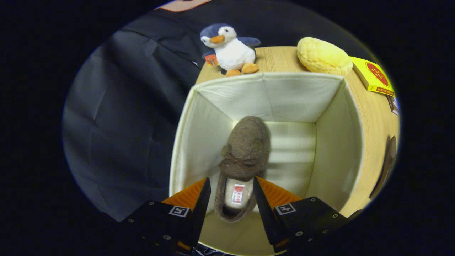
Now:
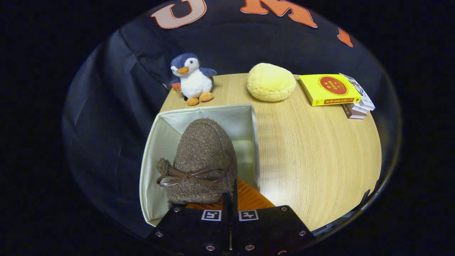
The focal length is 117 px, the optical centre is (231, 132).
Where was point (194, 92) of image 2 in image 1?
[235, 64]
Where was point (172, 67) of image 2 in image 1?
[203, 37]
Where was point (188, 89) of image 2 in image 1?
[227, 60]
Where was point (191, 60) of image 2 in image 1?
[226, 29]
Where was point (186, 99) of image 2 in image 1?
[224, 72]
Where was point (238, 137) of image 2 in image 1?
[300, 120]
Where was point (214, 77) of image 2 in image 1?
[255, 49]
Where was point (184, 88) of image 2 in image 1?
[222, 60]
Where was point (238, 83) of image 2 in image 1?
[285, 55]
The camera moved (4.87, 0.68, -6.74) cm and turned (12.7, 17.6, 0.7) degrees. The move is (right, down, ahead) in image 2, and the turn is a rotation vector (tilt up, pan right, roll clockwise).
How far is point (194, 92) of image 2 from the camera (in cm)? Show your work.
In image 1: (235, 64)
Lens distortion: too large to triangulate
Estimated depth ≈ 38.4 cm
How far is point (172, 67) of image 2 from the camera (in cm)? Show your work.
In image 1: (203, 37)
Lens distortion: too large to triangulate
Estimated depth ≈ 28.7 cm
